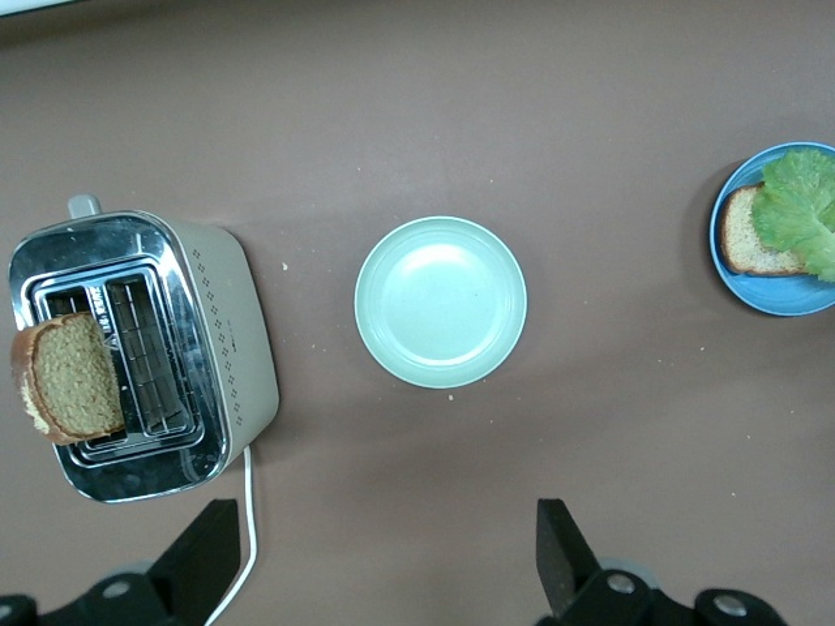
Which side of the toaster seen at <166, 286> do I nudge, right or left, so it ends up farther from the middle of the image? Right
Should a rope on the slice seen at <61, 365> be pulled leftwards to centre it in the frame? No
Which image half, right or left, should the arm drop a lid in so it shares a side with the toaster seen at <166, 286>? Left
